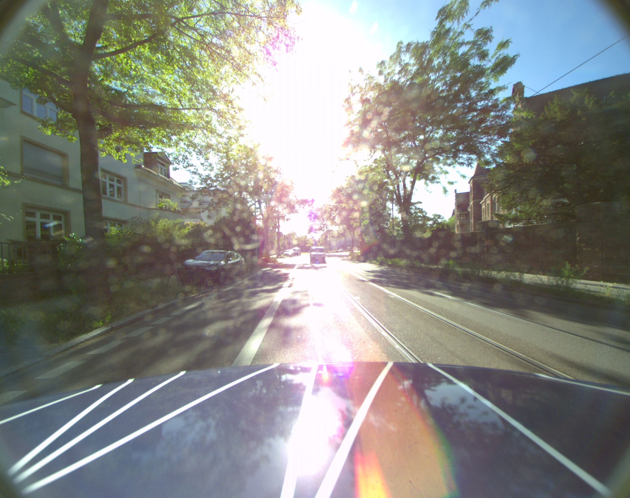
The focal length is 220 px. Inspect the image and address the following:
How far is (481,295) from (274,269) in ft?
47.8

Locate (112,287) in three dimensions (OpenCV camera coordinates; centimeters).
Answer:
(-585, 104, 634)

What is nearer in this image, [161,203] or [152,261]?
[152,261]

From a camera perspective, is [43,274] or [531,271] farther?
[531,271]

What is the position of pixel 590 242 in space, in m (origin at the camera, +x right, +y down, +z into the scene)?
(9.90, -0.31, 7.99)

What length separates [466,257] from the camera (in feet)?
46.9

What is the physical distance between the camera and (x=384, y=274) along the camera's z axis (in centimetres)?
1381

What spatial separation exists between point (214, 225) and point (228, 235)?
840 cm

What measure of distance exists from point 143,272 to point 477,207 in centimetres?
6682

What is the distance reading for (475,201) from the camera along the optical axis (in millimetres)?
55279

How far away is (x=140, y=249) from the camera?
1110 centimetres

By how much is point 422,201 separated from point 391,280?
3916 cm

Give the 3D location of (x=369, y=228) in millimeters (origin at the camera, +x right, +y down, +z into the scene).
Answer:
(10188, -4424, 42051)

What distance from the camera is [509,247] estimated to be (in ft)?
37.1

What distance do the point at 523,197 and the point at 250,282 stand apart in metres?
17.8

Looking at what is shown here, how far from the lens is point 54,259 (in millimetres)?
7248

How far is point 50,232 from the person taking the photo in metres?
11.7

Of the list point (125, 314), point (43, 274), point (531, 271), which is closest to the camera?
point (125, 314)

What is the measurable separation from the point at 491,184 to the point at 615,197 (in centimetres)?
570

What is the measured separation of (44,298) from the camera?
6955 millimetres

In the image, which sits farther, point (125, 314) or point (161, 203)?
point (161, 203)

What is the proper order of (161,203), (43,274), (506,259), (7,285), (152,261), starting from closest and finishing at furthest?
(7,285), (43,274), (506,259), (152,261), (161,203)

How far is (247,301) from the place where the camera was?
754cm
